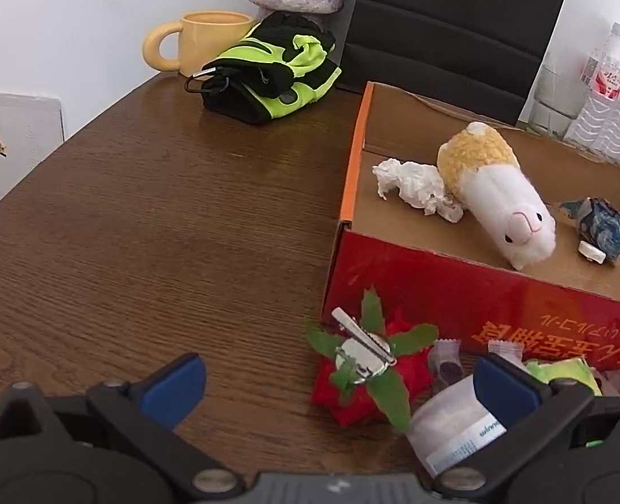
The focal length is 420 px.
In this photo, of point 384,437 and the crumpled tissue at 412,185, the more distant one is the crumpled tissue at 412,185.
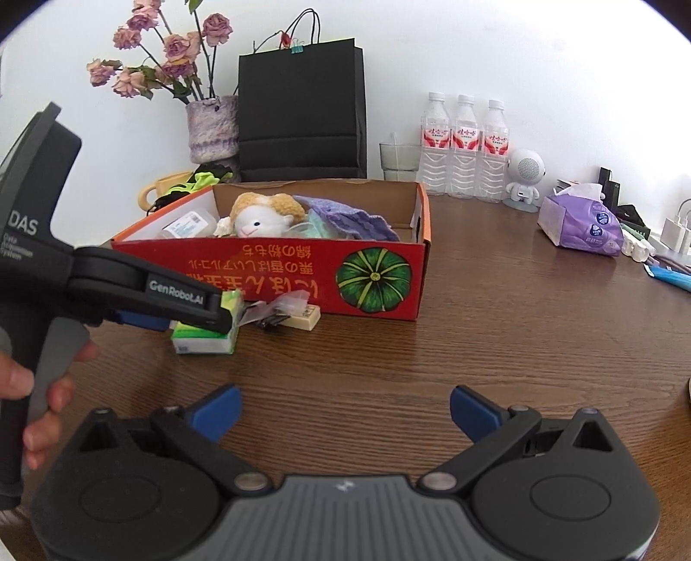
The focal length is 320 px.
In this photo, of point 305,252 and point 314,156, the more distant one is point 314,156.
